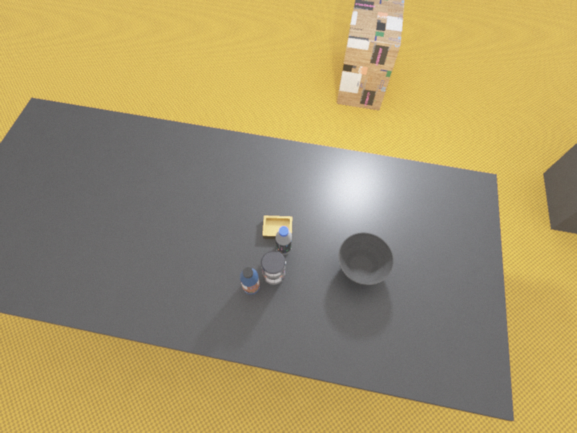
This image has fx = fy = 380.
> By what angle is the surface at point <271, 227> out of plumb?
90°.
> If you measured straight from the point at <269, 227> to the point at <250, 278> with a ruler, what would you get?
25.0 cm.
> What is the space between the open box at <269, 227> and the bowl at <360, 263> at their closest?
17.0 cm.
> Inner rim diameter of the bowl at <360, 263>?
16.6 cm.
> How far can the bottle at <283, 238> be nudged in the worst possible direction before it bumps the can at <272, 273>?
3.4 cm.
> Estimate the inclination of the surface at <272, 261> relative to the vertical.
90°.
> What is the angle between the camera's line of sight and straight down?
27°.
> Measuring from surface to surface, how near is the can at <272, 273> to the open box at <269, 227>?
8.6 cm.
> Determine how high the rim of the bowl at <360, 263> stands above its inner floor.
7.7 cm.
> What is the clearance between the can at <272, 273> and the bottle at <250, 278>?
1.8 cm.
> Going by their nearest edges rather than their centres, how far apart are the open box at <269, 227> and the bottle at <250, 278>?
14.1 cm.
